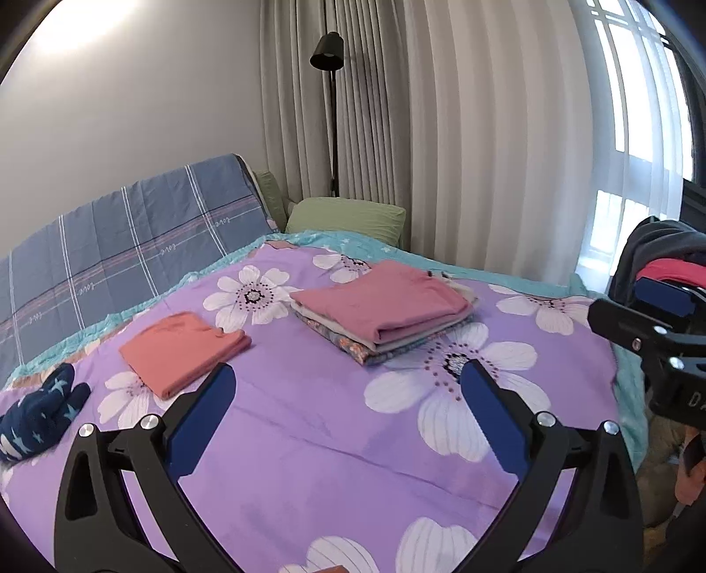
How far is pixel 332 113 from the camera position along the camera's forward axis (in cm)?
104.4

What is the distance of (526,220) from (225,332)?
0.940 metres

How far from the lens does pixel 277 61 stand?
104.1cm

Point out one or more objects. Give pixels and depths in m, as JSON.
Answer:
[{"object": "folded orange garment", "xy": [181, 347], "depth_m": 0.418}, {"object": "green pillow", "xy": [348, 217], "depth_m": 0.989}, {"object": "blue plaid cover", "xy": [123, 246], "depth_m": 0.727}, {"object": "purple floral bedspread", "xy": [308, 440], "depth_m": 0.246}, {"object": "floor lamp", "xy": [328, 53], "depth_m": 0.697}, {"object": "folded pink garment", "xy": [384, 303], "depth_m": 0.385}]

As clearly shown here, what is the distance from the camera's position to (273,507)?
17.8cm

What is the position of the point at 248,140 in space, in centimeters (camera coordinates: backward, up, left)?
(-129.4, 82.1, 57.8)

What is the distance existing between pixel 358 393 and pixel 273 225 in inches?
37.74

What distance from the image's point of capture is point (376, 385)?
300 mm

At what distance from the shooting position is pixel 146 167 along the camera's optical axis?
89.6cm

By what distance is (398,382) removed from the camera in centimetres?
29.9

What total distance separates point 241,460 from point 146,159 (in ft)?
4.292

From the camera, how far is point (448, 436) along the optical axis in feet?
0.764

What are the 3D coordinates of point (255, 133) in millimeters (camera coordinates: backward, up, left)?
(-1310, 875, 547)

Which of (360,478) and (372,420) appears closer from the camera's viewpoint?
(360,478)

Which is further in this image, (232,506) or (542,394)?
(542,394)

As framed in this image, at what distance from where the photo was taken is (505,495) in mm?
166

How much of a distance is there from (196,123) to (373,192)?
97.8 cm

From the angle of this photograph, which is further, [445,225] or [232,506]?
[445,225]
